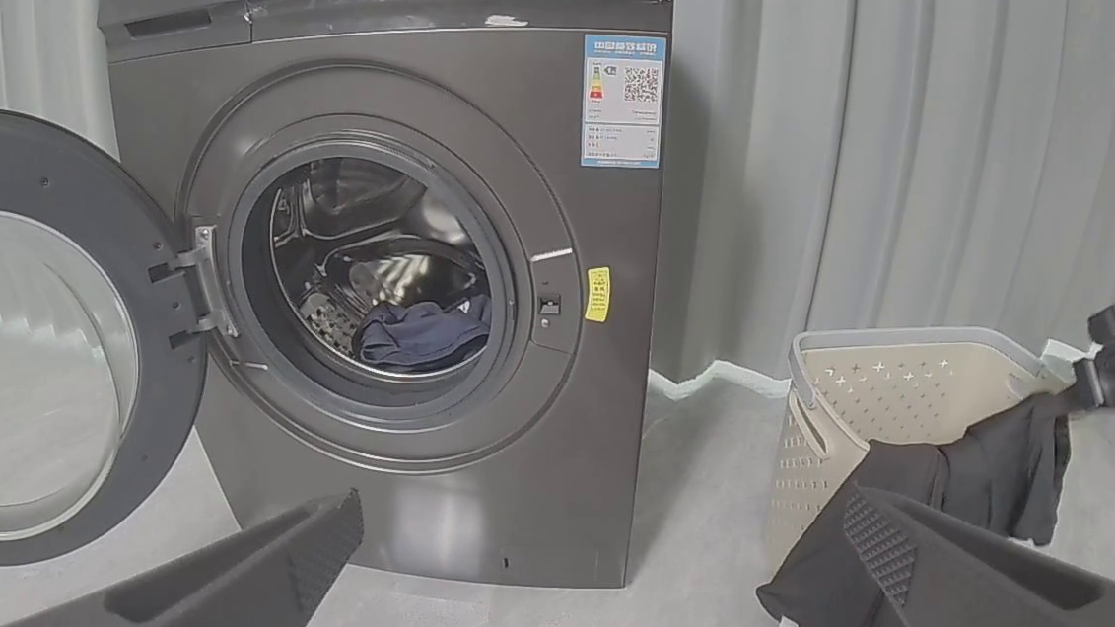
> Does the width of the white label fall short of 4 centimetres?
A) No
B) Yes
A) No
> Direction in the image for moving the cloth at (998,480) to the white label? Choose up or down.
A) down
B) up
B) up
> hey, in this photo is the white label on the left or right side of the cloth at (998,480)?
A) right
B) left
B) left
